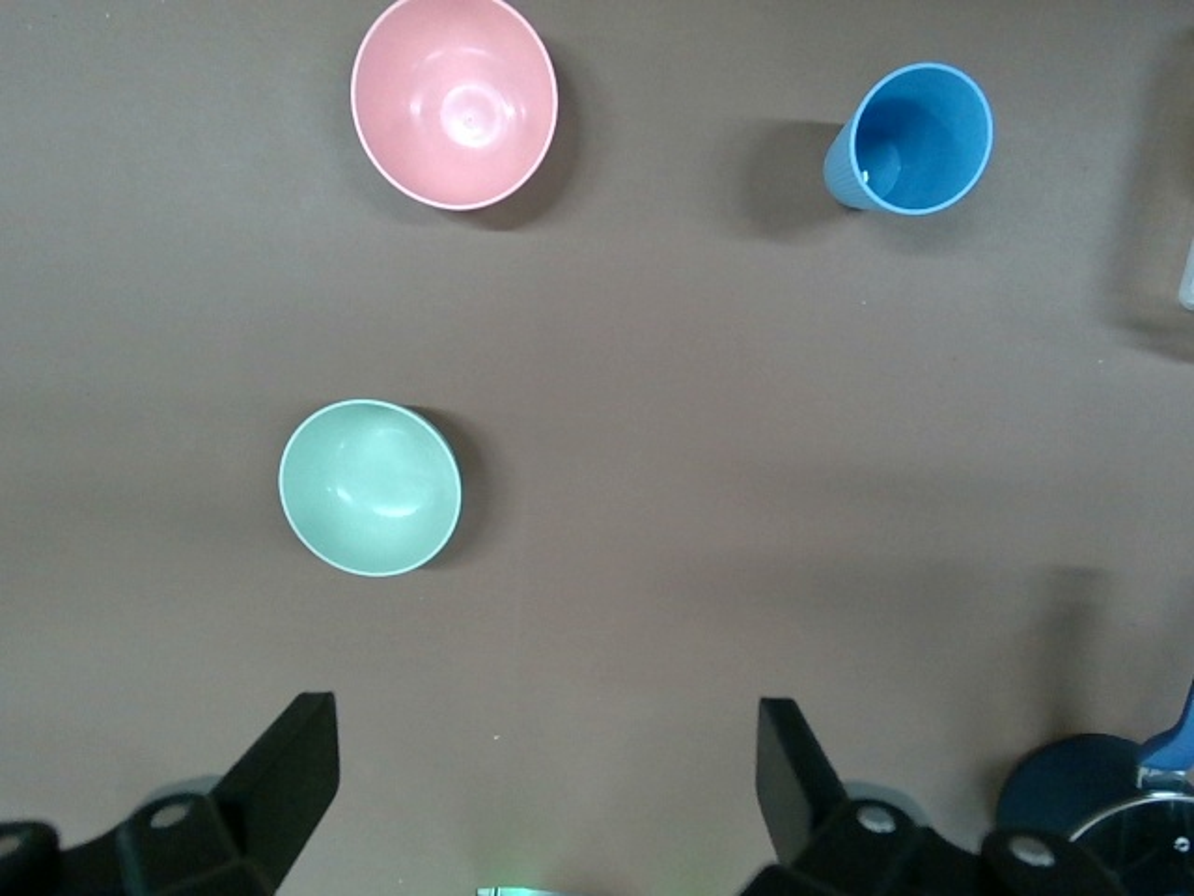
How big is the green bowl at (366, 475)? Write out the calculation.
Actual size ≈ 13.1 cm
Edge pixels: (280, 488), (459, 488)
Size in pixels = 459 − 280 = 179 px
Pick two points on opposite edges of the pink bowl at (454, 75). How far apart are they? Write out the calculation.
Actual size ≈ 13.4 cm
Edge pixels: (353, 104), (556, 104)
Size in pixels = 556 − 353 = 203 px
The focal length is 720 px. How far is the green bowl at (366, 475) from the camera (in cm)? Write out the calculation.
Distance = focal length × actual size ÷ size in pixels = 720 × 13.1 ÷ 179 = 52.7 cm
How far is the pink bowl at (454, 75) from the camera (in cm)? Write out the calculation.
Distance = focal length × actual size ÷ size in pixels = 720 × 13.4 ÷ 203 = 47.5 cm
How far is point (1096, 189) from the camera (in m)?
0.514
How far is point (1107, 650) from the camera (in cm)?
59.5
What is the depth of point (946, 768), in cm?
62.4
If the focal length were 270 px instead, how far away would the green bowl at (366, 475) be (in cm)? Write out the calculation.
Distance = focal length × actual size ÷ size in pixels = 270 × 13.1 ÷ 179 = 19.8 cm
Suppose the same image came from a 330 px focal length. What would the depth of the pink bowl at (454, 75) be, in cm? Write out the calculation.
Distance = focal length × actual size ÷ size in pixels = 330 × 13.4 ÷ 203 = 21.8 cm
